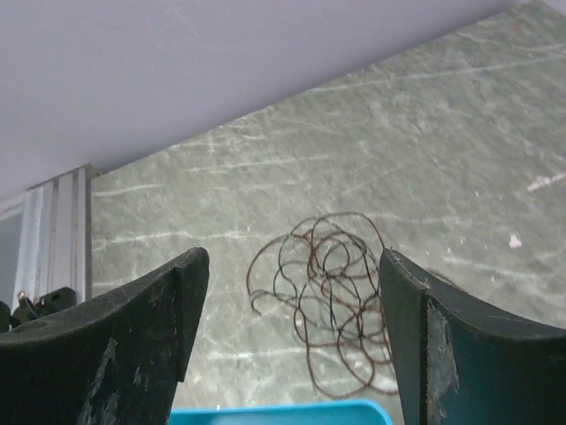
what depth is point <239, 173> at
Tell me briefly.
It's 493 millimeters away.
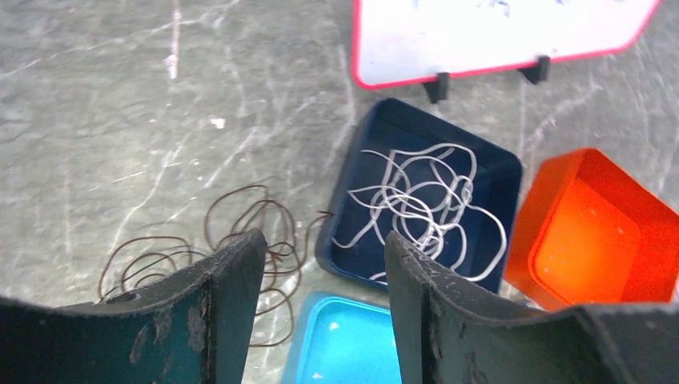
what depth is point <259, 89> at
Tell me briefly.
It's 379 millimeters away.
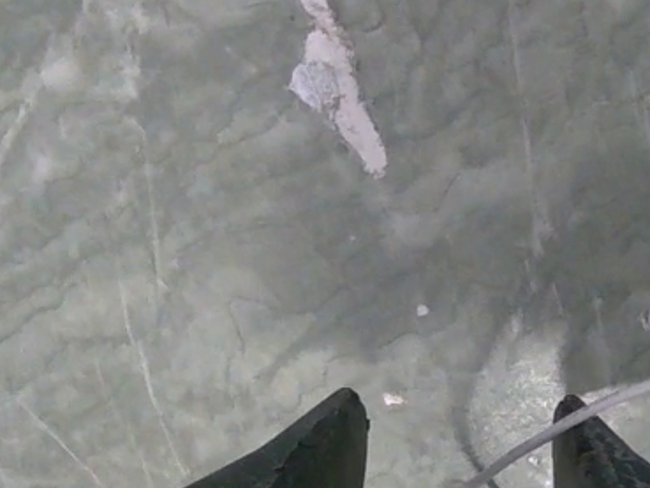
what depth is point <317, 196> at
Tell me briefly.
It's 152 millimeters away.
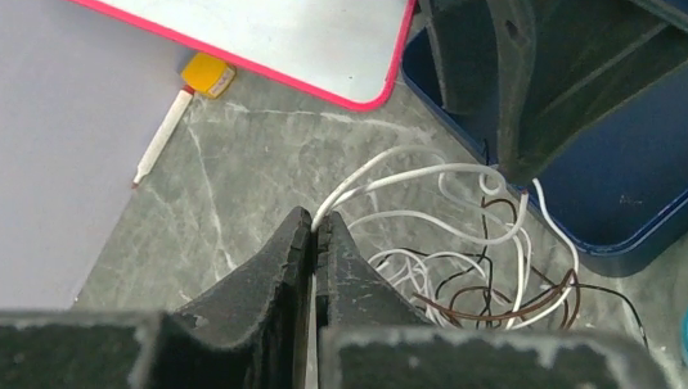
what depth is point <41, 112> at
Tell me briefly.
It's 452 millimeters away.
